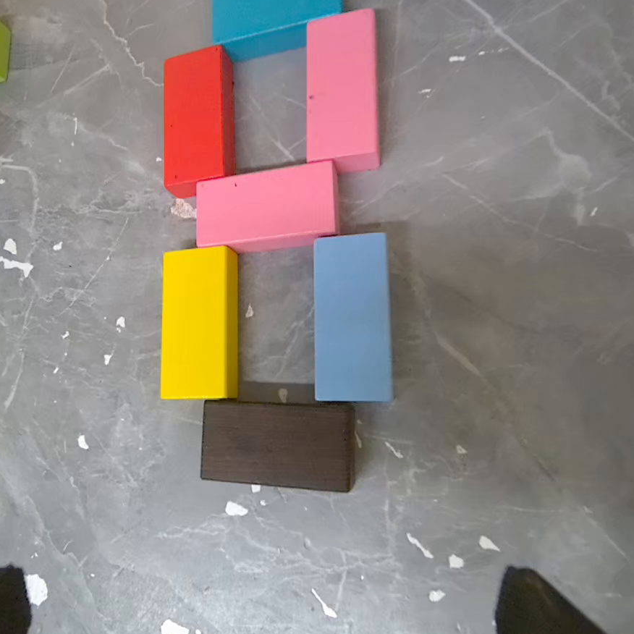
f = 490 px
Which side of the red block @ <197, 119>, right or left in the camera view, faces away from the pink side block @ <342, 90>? left
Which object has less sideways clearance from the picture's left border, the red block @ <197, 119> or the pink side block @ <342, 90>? the red block
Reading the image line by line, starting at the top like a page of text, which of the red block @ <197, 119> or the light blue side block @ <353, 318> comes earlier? the red block
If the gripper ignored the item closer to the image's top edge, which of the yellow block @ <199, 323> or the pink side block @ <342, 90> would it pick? the yellow block
